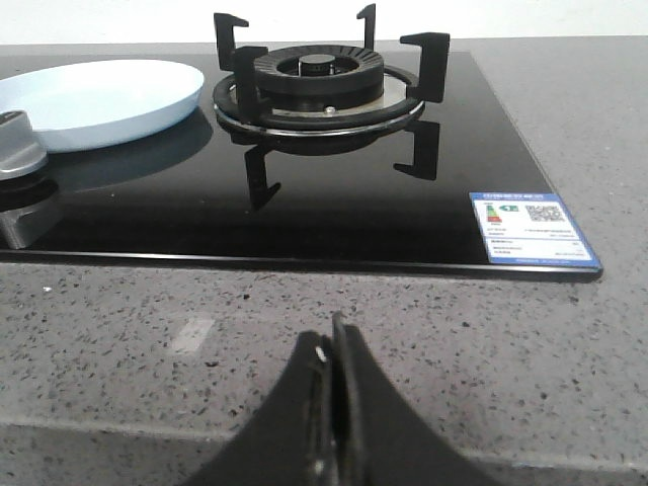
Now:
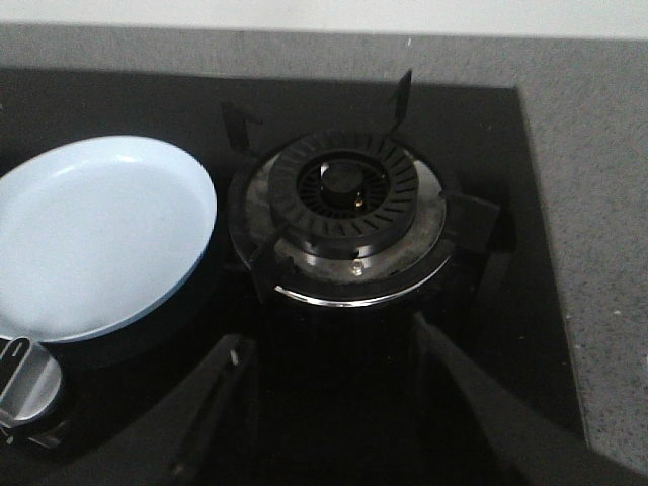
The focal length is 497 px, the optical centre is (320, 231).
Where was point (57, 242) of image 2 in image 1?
[56, 112]
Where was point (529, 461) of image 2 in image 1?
on the gripper
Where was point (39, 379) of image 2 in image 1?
[24, 149]
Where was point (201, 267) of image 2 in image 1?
[188, 125]
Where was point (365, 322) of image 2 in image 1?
[337, 143]
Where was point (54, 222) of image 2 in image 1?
[56, 105]
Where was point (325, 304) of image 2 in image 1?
[300, 134]
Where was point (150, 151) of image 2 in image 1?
[149, 69]
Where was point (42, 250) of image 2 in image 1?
[41, 115]
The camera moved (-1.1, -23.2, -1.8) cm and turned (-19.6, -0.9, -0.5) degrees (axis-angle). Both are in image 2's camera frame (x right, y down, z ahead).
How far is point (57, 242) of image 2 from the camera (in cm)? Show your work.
Match in image 1: (56, 112)
Lens distortion: small
Without the rotation = (56, 112) rotated by (19.6, 0.9, 0.5) degrees = (27, -93)
Parallax in y = -93 − 242 = -335 px
Pixels from centre = -93 − 231 = -324 px
Depth = (focal length × move down − pixels from centre × move ahead) ÷ parallax = (497 × (-23.2) − (-324) × (-1.8)) ÷ (-335) = (-11530.4 − 583.2) ÷ (-335) = -12113.6 ÷ (-335) = 36.2 cm
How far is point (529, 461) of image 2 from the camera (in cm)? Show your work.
Match in image 1: it moves with the camera, so can't triangulate
Depth ≈ 6.3 cm
